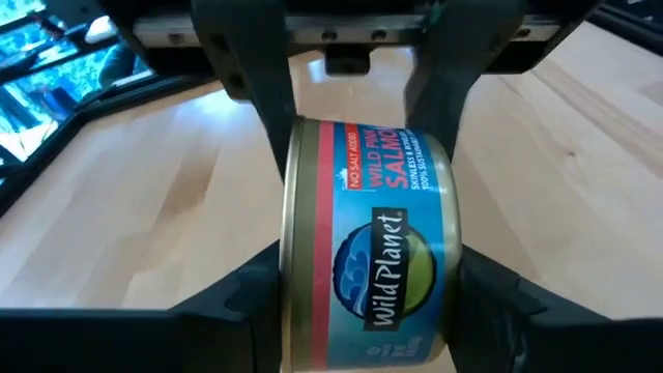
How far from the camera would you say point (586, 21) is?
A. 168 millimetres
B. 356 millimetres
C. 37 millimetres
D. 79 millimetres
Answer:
B.
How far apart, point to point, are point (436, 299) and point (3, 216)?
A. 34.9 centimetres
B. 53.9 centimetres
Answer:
B.
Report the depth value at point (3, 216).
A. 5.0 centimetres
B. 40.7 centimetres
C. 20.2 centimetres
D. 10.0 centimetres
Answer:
B.
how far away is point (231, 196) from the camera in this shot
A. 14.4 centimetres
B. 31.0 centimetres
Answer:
B.
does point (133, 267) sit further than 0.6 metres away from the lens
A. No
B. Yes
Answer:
A.
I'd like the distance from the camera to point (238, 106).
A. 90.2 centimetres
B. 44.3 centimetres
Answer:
B.
